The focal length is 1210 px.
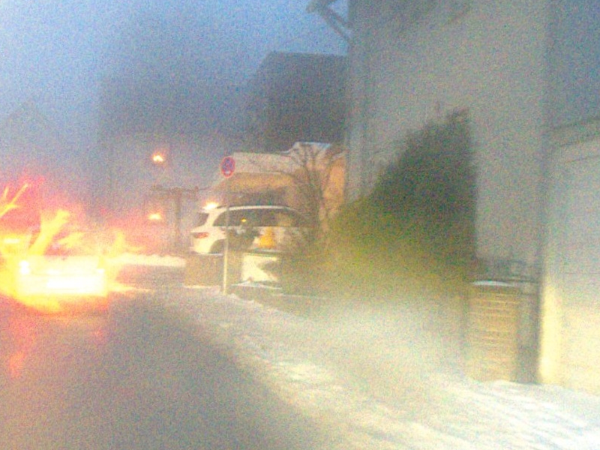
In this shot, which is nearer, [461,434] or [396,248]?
[461,434]

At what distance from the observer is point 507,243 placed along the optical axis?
1648cm

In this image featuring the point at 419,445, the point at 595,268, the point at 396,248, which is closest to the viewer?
the point at 419,445

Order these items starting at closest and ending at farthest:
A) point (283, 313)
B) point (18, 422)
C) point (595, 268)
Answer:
point (18, 422)
point (595, 268)
point (283, 313)

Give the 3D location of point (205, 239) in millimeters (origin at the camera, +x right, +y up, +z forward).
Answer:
(-2353, -349, 30163)

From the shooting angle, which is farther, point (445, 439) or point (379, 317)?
point (379, 317)

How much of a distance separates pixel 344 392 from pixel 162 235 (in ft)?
160

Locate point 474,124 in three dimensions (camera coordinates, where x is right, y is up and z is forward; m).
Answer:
(2.55, 1.42, 18.09)

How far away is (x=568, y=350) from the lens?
37.7 feet

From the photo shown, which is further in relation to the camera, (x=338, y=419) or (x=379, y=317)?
(x=379, y=317)

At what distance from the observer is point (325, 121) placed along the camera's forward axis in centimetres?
2266

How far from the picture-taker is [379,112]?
79.7 ft

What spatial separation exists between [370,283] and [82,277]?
215 inches

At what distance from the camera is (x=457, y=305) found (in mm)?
14269

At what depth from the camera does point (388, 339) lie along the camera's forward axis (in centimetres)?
1518

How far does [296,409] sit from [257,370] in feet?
7.31

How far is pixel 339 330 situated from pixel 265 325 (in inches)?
41.5

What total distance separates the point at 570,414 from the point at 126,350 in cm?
617

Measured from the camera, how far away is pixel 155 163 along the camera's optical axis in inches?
2324

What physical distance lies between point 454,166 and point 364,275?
3.03 metres

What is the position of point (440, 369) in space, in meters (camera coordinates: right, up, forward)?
(1.41, -1.39, 12.37)

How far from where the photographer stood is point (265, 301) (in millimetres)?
22391

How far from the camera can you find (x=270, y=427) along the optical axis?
934cm
